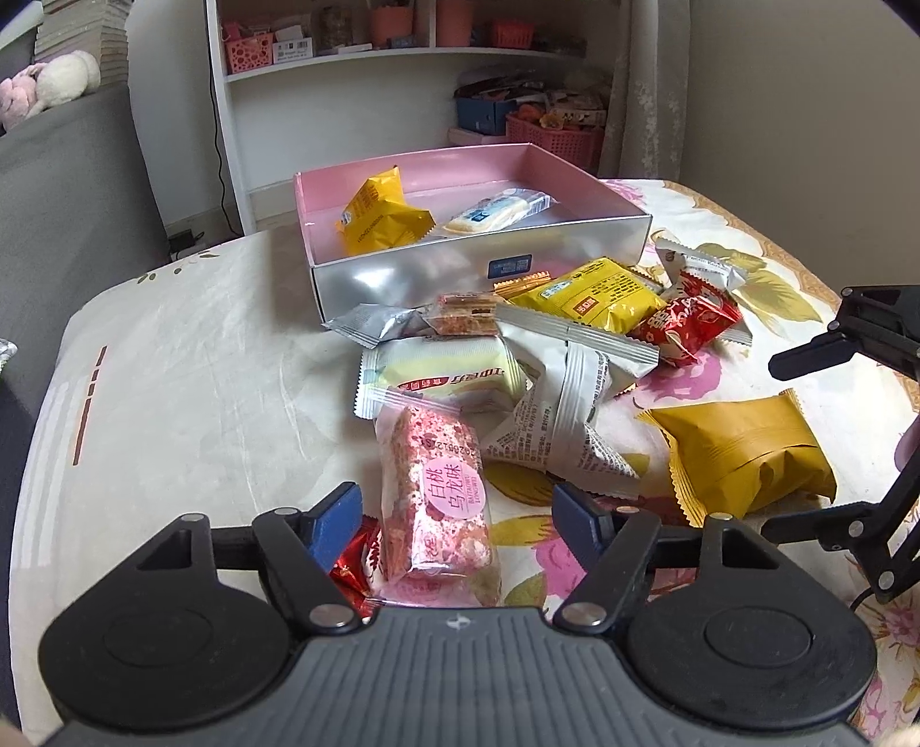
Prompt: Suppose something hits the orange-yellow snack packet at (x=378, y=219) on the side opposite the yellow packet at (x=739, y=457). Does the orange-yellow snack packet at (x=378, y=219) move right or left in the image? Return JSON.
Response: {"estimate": "right"}

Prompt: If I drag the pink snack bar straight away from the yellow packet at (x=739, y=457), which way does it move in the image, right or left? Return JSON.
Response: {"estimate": "left"}

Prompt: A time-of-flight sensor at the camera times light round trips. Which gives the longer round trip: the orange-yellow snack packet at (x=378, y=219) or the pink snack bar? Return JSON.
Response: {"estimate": "the orange-yellow snack packet"}

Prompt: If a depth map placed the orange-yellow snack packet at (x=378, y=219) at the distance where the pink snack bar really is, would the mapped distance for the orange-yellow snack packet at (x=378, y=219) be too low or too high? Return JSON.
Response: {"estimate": "too low"}

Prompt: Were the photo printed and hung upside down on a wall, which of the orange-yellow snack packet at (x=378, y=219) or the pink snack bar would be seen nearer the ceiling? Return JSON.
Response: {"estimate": "the pink snack bar"}

